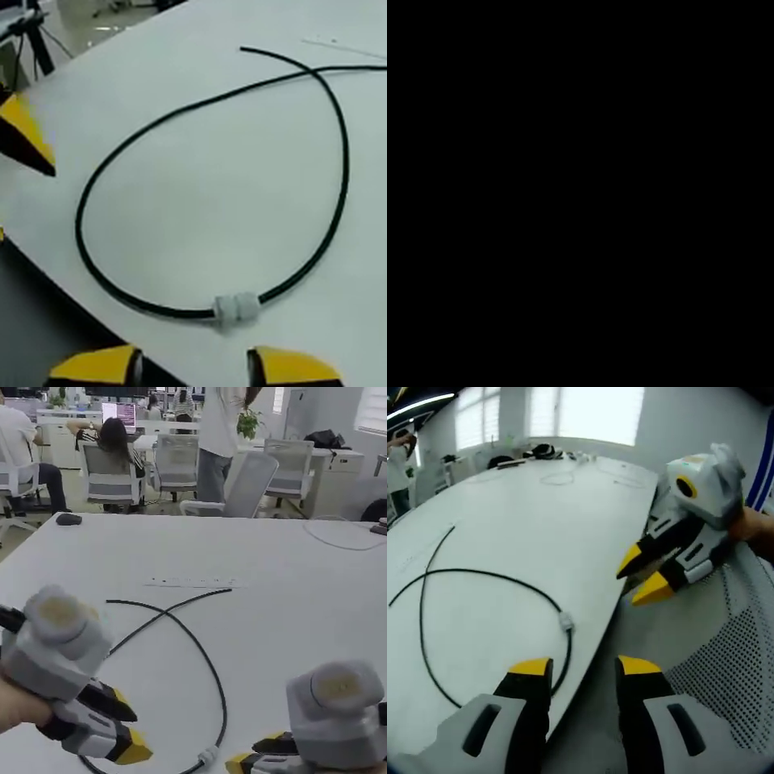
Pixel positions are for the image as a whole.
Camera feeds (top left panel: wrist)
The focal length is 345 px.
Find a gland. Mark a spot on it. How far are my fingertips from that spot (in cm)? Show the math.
Where the fingertips would meet: at (208, 356), depth ~ 12.5 cm
Gland: at (234, 307), depth ~ 23.1 cm
Ahead = object depth - fingertip depth = 23.1 - 12.5 = 10.6 cm
Right of the fingertips ~ 2.1 cm
Down from the fingertips ~ 1.4 cm
Distance = sqrt(ahead**2 + right**2 + down**2) = sqrt(10.6**2 + 2.1**2 + 1.4**2) = 10.9 cm
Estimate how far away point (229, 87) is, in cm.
47.8
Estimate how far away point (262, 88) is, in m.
0.461
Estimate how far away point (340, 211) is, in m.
0.283
